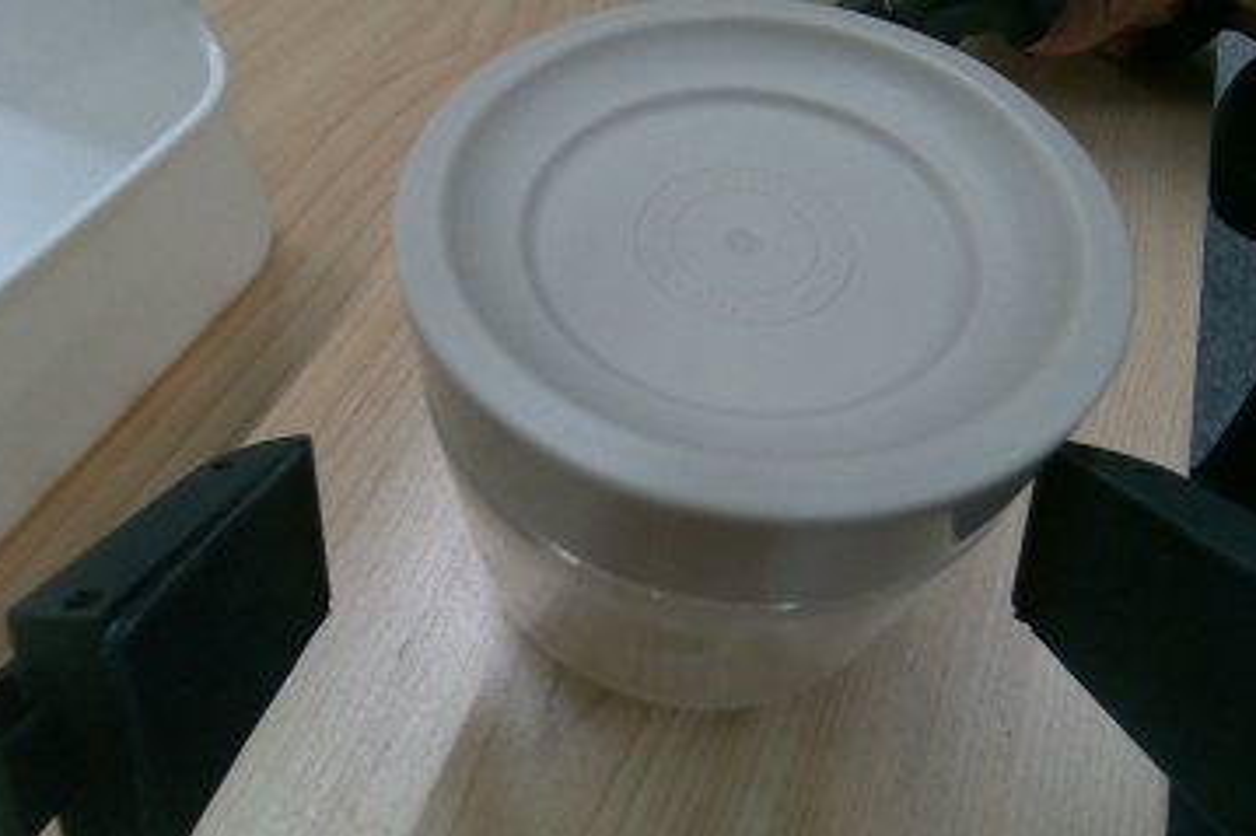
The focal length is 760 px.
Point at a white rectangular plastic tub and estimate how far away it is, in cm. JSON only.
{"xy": [68, 292], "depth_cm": 13.3}
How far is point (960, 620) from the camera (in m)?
0.14
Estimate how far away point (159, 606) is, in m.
0.06
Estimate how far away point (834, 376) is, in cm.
7.7
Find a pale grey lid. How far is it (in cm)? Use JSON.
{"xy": [767, 271], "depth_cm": 8.4}
